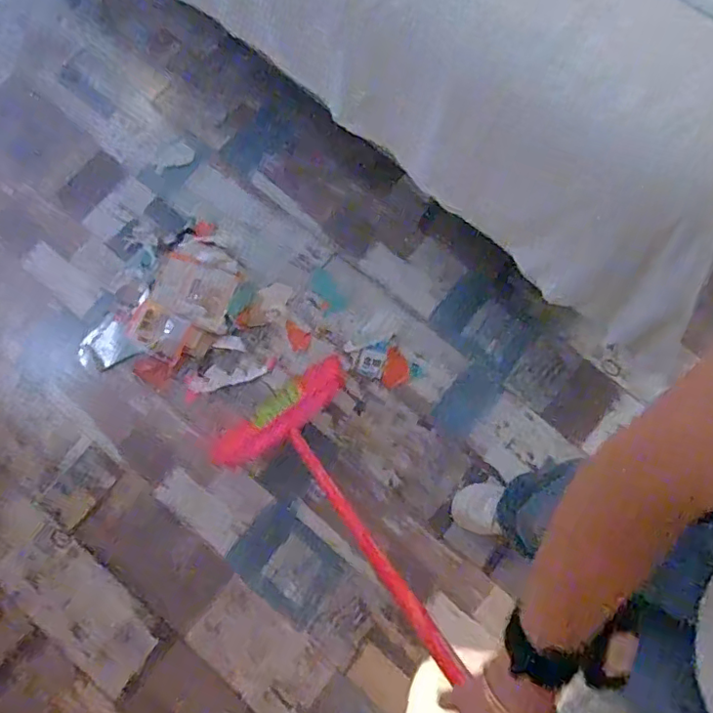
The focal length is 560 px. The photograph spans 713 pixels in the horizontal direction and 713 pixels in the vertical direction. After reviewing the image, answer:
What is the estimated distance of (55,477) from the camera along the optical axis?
129.6 centimetres

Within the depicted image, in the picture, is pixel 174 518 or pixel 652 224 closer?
pixel 652 224

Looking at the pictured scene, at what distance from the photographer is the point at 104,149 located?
147.4 centimetres

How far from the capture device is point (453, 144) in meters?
1.087

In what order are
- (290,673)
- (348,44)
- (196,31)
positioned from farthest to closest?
(196,31) → (290,673) → (348,44)

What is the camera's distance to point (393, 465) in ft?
4.201

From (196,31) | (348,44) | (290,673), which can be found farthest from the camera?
(196,31)

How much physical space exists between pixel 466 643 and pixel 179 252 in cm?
111.2

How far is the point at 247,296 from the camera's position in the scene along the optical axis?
1.340 m

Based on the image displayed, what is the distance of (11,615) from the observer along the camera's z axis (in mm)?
1213

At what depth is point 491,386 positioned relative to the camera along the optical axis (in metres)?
1.318

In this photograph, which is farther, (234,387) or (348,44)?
(234,387)

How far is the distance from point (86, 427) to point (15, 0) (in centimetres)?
109.8

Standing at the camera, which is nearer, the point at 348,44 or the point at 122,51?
the point at 348,44

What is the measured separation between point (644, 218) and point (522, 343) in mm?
357

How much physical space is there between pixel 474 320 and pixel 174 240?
75.6 centimetres

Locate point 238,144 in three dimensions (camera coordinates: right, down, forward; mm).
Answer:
(-301, -543, 1433)

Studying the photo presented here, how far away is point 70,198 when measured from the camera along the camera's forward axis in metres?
1.500

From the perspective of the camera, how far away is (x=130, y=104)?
4.750ft

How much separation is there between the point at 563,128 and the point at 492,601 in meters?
0.974

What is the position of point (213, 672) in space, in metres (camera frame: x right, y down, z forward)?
(-0.313, 0.691, 1.225)

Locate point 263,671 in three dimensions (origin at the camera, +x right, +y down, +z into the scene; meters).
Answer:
(-0.204, 0.687, 1.223)

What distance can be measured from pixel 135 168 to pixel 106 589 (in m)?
1.010
